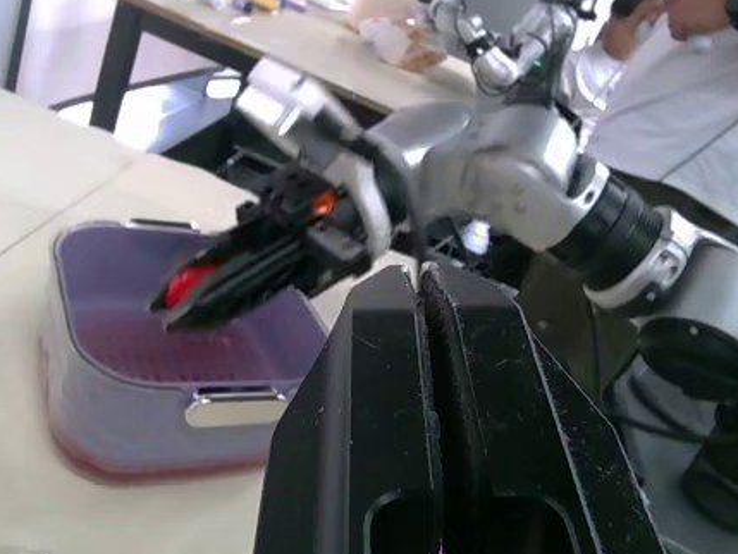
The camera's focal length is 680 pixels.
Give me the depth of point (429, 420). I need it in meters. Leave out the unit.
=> 0.063
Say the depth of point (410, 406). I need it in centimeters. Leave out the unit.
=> 6.4
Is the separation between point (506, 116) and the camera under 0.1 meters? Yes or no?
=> no
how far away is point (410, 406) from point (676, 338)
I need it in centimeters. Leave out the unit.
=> 33.5
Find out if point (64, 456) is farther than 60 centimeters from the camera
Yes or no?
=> no
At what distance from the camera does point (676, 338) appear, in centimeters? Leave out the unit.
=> 35.9
